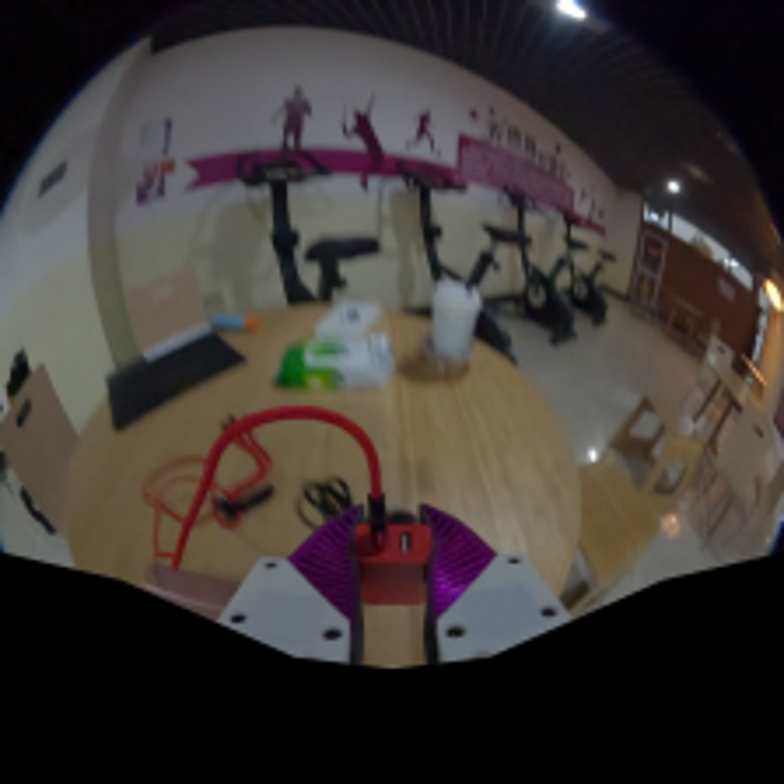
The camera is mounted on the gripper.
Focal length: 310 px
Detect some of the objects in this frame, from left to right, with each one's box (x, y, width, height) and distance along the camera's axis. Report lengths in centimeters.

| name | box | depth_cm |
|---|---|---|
| exercise bike | [238, 150, 140, 154] | 100.7 |
| green wet wipes package | [276, 332, 120, 56] | 52.0 |
| exercise bike | [399, 164, 119, 200] | 207.5 |
| white plastic bottle | [430, 280, 53, 80] | 50.6 |
| exercise bike | [490, 189, 88, 154] | 297.3 |
| wooden chair | [560, 458, 98, 158] | 64.7 |
| exercise bike | [570, 248, 46, 78] | 347.2 |

